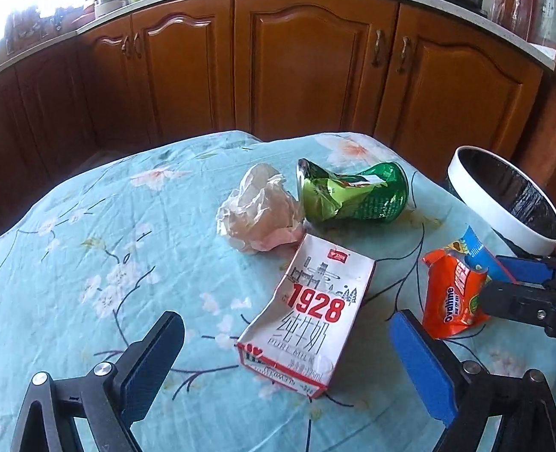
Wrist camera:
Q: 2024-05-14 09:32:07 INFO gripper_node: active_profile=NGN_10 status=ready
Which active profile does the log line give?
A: The active profile is NGN_10.
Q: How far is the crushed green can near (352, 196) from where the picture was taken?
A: roughly 20.0 cm
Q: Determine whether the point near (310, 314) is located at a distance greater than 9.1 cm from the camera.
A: yep
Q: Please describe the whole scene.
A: A gripper with dark fingers reaches over a surface covered by a light blue floral cloth, where a red and white box, a crumpled pale wad, a crushed green can and a shiny orange and blue wrapper lie. A round white container with a dark inside stands at the right edge. Brown wooden cabinets line the background.
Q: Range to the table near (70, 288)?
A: roughly 18.1 cm
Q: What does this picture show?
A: It shows a gripper over a blue floral cloth with a small box and several pieces of crumpled litter on it, in front of wooden cabinets.
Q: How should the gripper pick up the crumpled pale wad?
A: With a gentle, light pinch.
